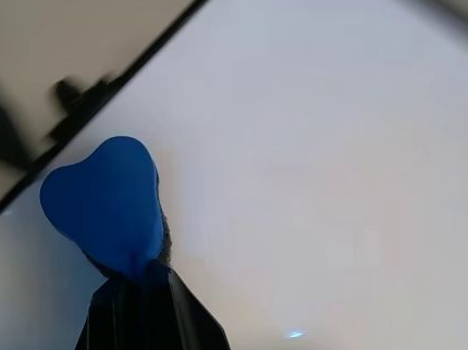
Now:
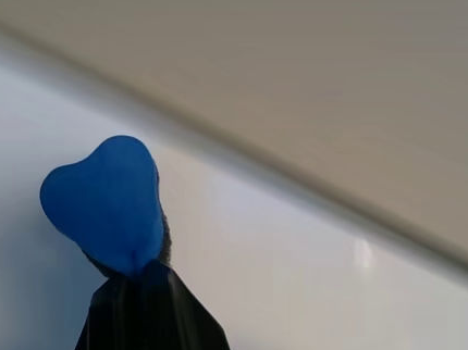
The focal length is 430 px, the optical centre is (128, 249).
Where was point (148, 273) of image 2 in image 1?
on the gripper
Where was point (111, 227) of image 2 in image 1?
moved
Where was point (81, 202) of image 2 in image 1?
moved
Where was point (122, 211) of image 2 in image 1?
moved
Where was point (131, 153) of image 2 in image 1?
moved
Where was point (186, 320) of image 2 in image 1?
on the gripper
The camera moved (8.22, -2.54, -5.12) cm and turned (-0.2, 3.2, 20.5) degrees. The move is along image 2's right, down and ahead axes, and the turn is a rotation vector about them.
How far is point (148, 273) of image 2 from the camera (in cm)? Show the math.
In image 1: it moves with the camera, so can't triangulate
Depth by eye ≈ 11.5 cm
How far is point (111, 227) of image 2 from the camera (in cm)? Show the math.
In image 1: it moved, so can't triangulate
Depth by eye ≈ 12.6 cm
